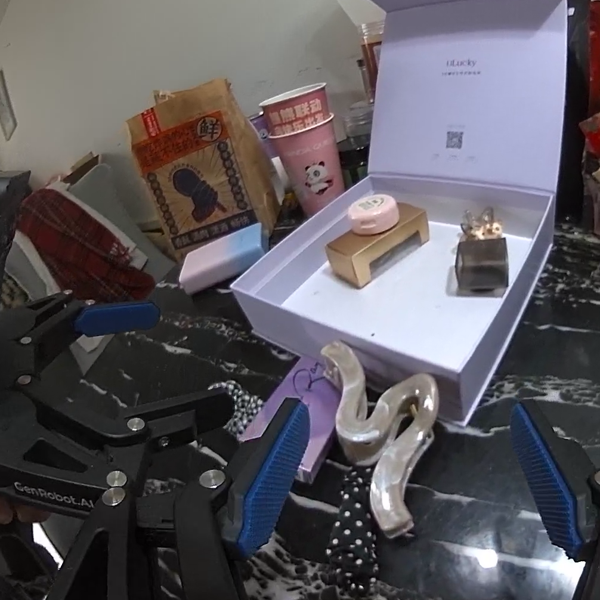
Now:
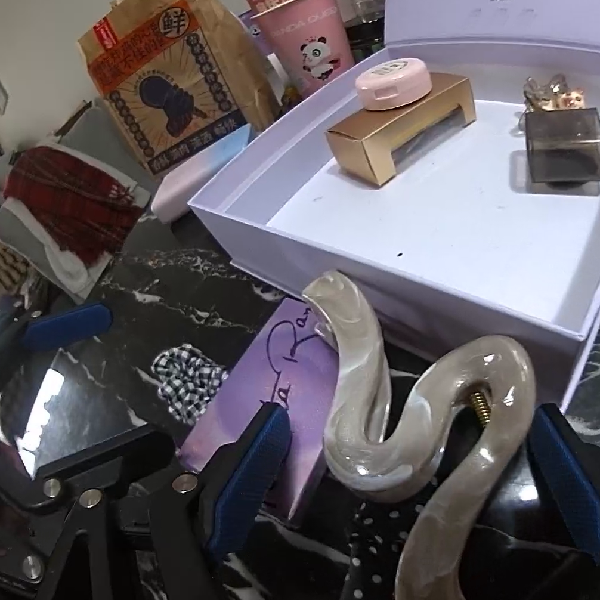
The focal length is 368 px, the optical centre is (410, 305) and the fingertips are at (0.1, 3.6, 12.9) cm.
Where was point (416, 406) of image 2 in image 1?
[381, 406]
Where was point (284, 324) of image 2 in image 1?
[303, 371]
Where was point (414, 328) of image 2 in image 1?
[380, 375]
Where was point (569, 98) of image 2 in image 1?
[491, 228]
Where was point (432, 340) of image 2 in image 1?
[390, 382]
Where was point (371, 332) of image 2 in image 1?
[359, 371]
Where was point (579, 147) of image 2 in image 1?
[493, 264]
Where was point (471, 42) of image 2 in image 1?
[429, 180]
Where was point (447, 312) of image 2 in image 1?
[401, 365]
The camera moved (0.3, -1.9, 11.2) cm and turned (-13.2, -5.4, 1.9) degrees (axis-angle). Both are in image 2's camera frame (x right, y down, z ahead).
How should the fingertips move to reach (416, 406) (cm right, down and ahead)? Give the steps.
Same point in image 1: (381, 406)
Lens distortion: small
Corrected for the turn = (381, 406) rotated by (13.2, 5.4, -1.9) degrees = (418, 319)
Shift in y = 319 − 406 = -87 px
Pixels from centre = 319 − 305 = 14 px
Depth = (focal length × move down − pixels from centre × move ahead) / shift = (368 × (-1.9) − 14 × 11.2) / (-87) = (-699.2 − 156.8) / (-87) = -856 / (-87) = 9.8 cm
Right of the camera = (x − centre x) × depth / focal length = (416 − 410) × 9.8 / 368 = 0.2 cm
Down from the camera = (y − centre y) × depth / focal length = (406 − 305) × 9.8 / 368 = 2.7 cm
Offset = (right, down, depth) − fingertips = (0.2, 2.7, 9.8) − (0.1, 3.6, 12.9) = (0.1, -0.9, -3.1) cm
Would the fingertips close on that exact spot? maybe
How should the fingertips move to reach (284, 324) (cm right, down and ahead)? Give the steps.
Same point in image 1: (303, 371)
Lens distortion: small
Corrected for the turn = (303, 371) rotated by (13.2, 5.4, -1.9) degrees = (342, 288)
Shift in x = 342 − 284 = 58 px
Pixels from centre = 342 − 410 = -68 px
Depth = (focal length × move right − pixels from centre × move ahead) / shift = (368 × 0.3 − (-68) × 11.2) / 58 = (110.4 − (-761.6)) / 58 = 872 / 58 = 15.0 cm
Right of the camera ≈ -5.4 cm
Down from the camera ≈ 0.8 cm
Offset = (right, down, depth) − fingertips = (-5.4, 0.8, 15.0) − (0.1, 3.6, 12.9) = (-5.5, -2.8, 2.1) cm
Would the fingertips close on that exact spot? no
